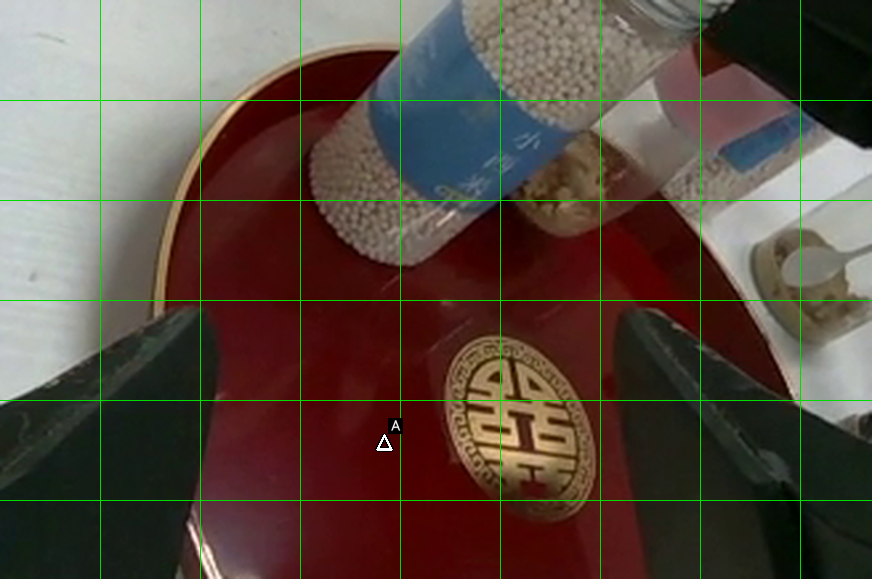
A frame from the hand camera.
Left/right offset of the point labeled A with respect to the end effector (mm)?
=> left 14
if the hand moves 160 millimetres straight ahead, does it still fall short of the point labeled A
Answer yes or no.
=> No.
